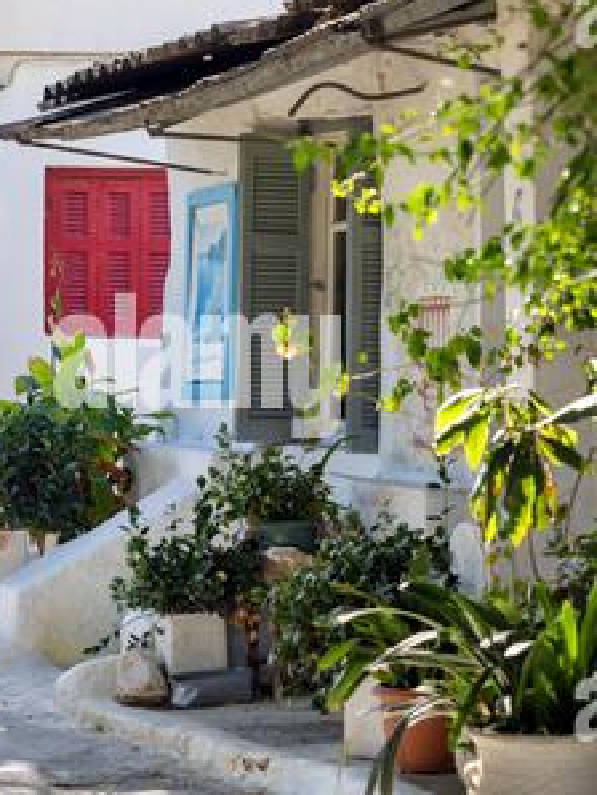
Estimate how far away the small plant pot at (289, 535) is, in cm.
1168.0
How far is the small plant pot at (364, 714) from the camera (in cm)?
959.4
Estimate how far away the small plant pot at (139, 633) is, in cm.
1206.6
